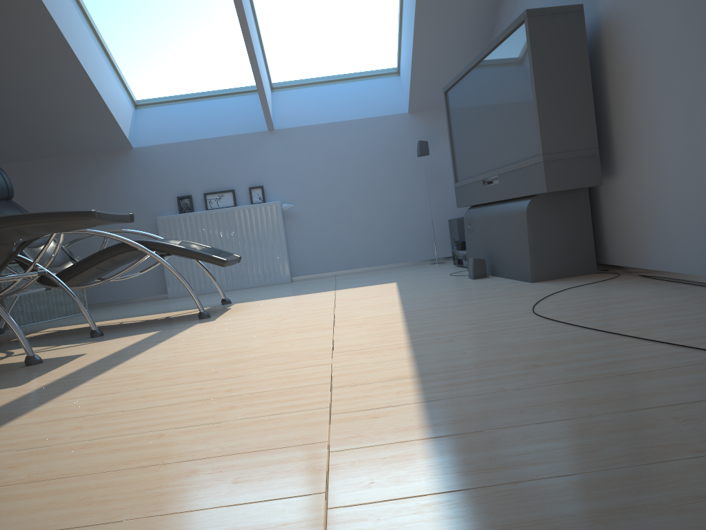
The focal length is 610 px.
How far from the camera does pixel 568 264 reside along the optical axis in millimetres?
3498

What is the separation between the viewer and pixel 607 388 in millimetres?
1387

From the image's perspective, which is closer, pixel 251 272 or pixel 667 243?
pixel 667 243

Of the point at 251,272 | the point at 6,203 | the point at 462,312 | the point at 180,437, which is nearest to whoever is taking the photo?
the point at 180,437

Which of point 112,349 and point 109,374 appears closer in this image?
point 109,374

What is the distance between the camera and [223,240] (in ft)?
19.4

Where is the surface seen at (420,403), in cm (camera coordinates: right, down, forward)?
(16, 33, 146)

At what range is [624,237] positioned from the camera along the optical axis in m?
3.29

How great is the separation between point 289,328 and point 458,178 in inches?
94.2

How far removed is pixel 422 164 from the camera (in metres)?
6.06

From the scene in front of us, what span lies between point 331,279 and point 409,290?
187 cm

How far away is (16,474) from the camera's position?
133 centimetres

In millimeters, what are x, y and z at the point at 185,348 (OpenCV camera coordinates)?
(-755, 377, 2750)

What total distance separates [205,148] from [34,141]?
1.55 m

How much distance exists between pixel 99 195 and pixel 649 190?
4.96 metres

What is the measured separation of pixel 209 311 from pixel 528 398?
10.4 feet

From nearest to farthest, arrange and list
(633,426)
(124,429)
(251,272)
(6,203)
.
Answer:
1. (633,426)
2. (124,429)
3. (6,203)
4. (251,272)

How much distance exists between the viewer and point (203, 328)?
11.0 ft

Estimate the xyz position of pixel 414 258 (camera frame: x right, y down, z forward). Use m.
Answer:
(0.61, -0.07, 6.10)

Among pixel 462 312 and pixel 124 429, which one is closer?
pixel 124 429

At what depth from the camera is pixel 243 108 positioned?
615 centimetres

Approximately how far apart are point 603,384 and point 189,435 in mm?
978

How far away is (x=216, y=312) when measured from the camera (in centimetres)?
409
